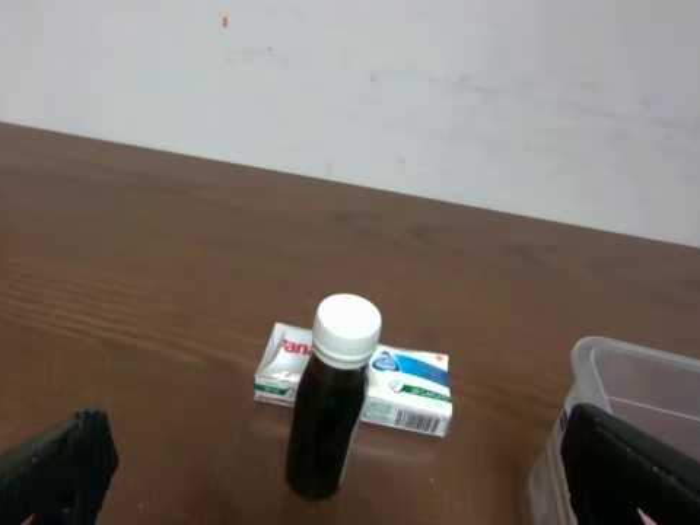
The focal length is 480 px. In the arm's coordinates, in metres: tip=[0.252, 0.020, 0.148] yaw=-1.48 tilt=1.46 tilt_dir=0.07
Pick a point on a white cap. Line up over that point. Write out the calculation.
White cap: at (347, 327)
Where the gripper would land: below the image
Gap right in the image ≈ 0.019 m
Gap up in the image ≈ 0.097 m
Image right, in the arm's axes = (cos(yaw), sin(yaw)) = (cos(-1.48), sin(-1.48)) = (0.091, -0.996)
Image up, in the arm's axes = (-sin(yaw), cos(yaw)) = (0.996, 0.091)
Move = gap right · image right + gap up · image up = 0.019 · (0.091, -0.996) + 0.097 · (0.996, 0.091) = (0.098, -0.010) m
Goal = tip + move = (0.252, 0.020) + (0.098, -0.010) = (0.350, 0.010) m
Length of the move = √(0.098² + (-0.010)²) = 0.099 m
Lined up already (within 0.02 m)? 0.099 ≥ 0.02, so no
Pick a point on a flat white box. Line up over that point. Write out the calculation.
Flat white box: at (404, 393)
Where the gripper would land: below the image
Gap right in the image ≈ 0.070 m
Gap up in the image ≈ 0.136 m
Image right, in the arm's axes = (cos(yaw), sin(yaw)) = (cos(-1.48), sin(-1.48)) = (0.091, -0.996)
Image up, in the arm's axes = (-sin(yaw), cos(yaw)) = (0.996, 0.091)
Move = gap right · image right + gap up · image up = 0.070 · (0.091, -0.996) + 0.136 · (0.996, 0.091) = (0.142, -0.057) m
Goal = tip + move = (0.252, 0.020) + (0.142, -0.057) = (0.394, -0.037) m
Length of the move = √(0.142² + (-0.057)²) = 0.153 m
Lined up already (within 0.02 m)? 0.153 ≥ 0.02, so no
